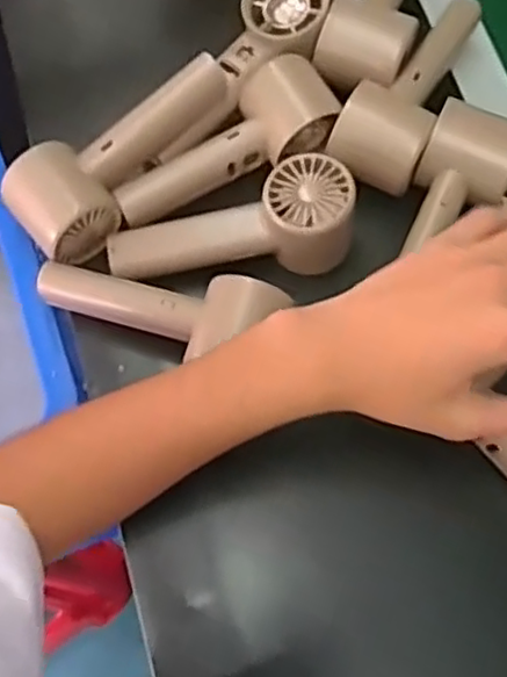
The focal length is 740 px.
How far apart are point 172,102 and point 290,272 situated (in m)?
0.130

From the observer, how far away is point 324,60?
1.652ft

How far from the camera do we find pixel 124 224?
48.6 cm

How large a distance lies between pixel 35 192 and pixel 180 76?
117 millimetres

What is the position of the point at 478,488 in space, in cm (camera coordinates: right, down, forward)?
(15.6, 10.4, 51.2)

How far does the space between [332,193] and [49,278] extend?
0.594 feet

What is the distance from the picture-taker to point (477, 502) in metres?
0.511

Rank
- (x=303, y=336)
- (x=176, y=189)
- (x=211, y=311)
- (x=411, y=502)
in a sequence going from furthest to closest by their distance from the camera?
(x=411, y=502) → (x=176, y=189) → (x=211, y=311) → (x=303, y=336)

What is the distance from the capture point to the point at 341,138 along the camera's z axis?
0.478 metres

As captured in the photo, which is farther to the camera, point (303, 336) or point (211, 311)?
point (211, 311)

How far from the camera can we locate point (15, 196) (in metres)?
0.458

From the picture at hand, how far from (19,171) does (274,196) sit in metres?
0.158

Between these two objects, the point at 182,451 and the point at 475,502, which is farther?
the point at 475,502

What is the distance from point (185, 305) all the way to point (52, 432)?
4.47 inches

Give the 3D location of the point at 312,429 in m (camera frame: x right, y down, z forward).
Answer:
(0.046, 0.071, 0.578)

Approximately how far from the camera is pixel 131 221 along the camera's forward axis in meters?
0.485

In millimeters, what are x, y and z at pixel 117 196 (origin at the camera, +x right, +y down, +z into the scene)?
(-88, -91, 481)

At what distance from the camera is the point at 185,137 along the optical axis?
0.501 m

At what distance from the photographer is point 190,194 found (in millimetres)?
492

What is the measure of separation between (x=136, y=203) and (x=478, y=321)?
0.799ft

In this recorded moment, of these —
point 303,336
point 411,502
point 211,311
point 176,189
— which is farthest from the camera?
point 411,502

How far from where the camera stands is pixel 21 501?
0.361m

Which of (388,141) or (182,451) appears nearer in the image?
(182,451)
